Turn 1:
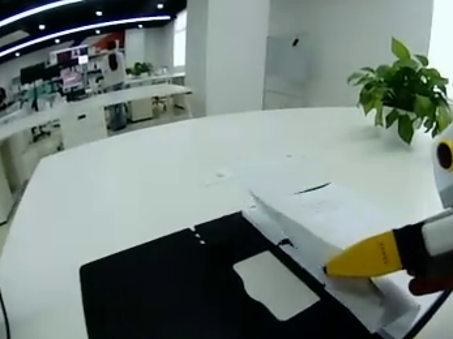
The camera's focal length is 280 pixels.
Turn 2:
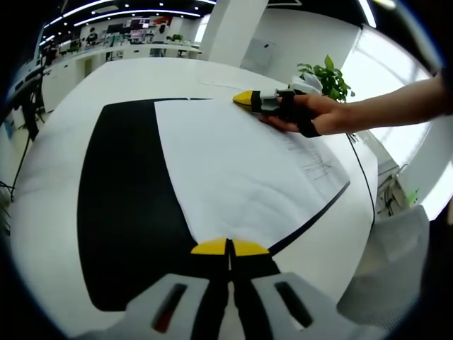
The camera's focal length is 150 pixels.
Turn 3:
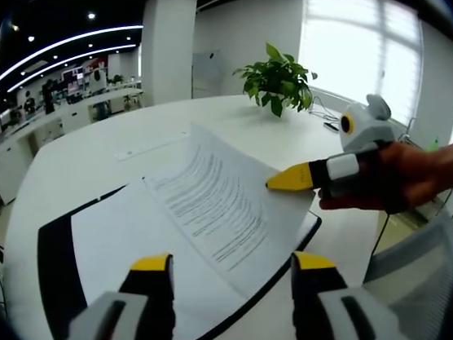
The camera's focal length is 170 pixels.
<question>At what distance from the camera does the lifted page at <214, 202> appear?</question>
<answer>0.29 m.</answer>
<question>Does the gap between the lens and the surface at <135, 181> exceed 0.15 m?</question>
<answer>Yes.</answer>
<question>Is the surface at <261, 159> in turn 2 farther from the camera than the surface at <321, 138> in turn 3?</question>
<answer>No.</answer>
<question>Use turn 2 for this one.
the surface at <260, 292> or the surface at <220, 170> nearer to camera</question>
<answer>The surface at <260, 292>.</answer>
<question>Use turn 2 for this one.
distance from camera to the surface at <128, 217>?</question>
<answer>0.11 m.</answer>
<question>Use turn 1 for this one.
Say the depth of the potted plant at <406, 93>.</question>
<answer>0.76 m.</answer>
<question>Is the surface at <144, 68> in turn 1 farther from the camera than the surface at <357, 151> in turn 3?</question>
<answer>Yes.</answer>
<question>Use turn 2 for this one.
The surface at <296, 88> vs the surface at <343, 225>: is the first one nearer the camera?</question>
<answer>No.</answer>
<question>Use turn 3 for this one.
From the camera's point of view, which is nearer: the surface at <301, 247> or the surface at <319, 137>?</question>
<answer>The surface at <301, 247>.</answer>
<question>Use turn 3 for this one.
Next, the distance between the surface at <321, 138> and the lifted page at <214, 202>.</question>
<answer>0.59 m.</answer>
